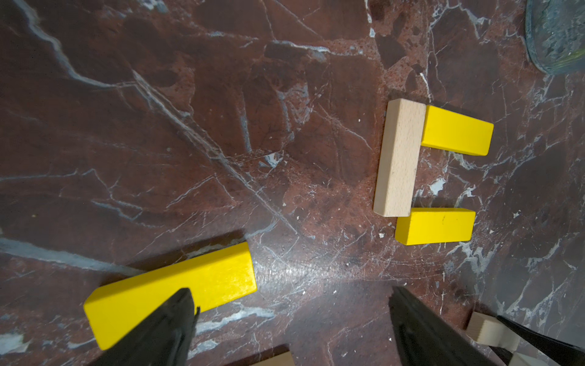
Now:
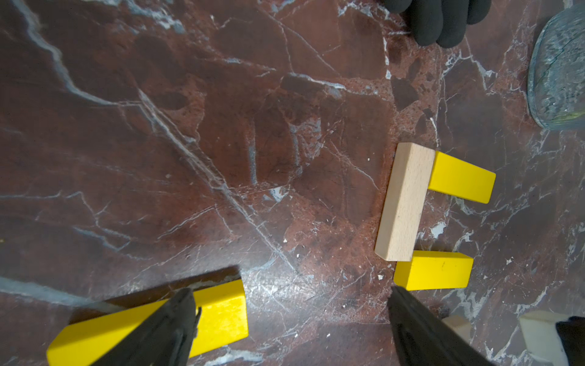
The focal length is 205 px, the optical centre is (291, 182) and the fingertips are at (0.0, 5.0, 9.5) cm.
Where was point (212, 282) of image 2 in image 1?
[220, 246]
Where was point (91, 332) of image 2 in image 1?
[118, 293]
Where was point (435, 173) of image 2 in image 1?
[428, 128]
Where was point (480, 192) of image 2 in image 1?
[478, 145]
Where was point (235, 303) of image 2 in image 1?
[242, 261]
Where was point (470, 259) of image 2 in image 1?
[472, 213]
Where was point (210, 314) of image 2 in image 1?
[220, 271]
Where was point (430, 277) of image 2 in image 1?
[431, 232]
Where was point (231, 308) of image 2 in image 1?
[238, 265]
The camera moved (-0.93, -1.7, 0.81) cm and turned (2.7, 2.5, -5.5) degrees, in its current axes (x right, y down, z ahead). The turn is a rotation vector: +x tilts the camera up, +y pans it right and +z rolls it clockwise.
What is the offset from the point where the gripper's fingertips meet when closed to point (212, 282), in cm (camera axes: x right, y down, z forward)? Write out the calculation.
In image 1: (220, 246)
Lens distortion: small
Without the rotation = (220, 246) rotated by (-2.7, -2.5, 5.5) degrees = (202, 250)
Disparity in y = 250 - 282 = -32 px
Pixels from centre = 250 - 182 = 68 px
Depth = (focal length · move down - pixels from centre · move ahead) / disparity = (205 · (-1.7) - 68 · 0.81) / (-32) = (-348.5 - 55.08) / (-32) = -403.58 / (-32) = 12.6 cm
Right of the camera ≈ -4.8 cm
Down from the camera ≈ 5.8 cm
From the fingertips = (right, down, depth) - fingertips = (-4.8, 5.8, 12.6) - (0.0, 5.0, 9.5) = (-4.8, 0.8, 3.1) cm
Would the fingertips close on that exact spot? no
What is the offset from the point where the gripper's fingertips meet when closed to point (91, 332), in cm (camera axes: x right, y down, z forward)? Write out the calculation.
In image 1: (118, 293)
Lens distortion: small
Without the rotation = (118, 293) rotated by (-2.7, -2.5, 5.5) degrees = (86, 292)
Disparity in y = 292 - 332 = -40 px
Pixels from centre = 292 - 182 = 110 px
Depth = (focal length · move down - pixels from centre · move ahead) / disparity = (205 · (-1.7) - 110 · 0.81) / (-40) = (-348.5 - 89.1) / (-40) = -437.6 / (-40) = 10.9 cm
Right of the camera ≈ -10.7 cm
Down from the camera ≈ 7.5 cm
From the fingertips = (right, down, depth) - fingertips = (-10.7, 7.5, 10.9) - (0.0, 5.0, 9.5) = (-10.7, 2.5, 1.4) cm
Would the fingertips close on that exact spot? no
